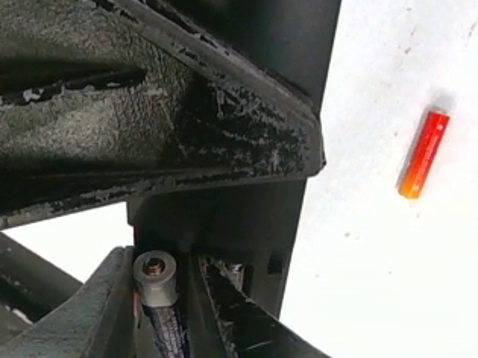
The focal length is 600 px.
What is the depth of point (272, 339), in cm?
8.8
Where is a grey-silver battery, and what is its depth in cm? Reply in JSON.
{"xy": [155, 269], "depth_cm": 13.9}
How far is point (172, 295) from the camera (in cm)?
13.9
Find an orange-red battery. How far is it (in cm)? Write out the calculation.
Location: (436, 122)
Endpoints: (407, 197), (439, 112)
Apparent size = √((439 - 407)² + (197 - 112)²) = 91 px
Real size ≈ 4.3 cm
Distance = focal length × real size / apparent size = 600 × 4.3 / 91 = 28.4 cm
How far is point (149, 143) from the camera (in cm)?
11.3
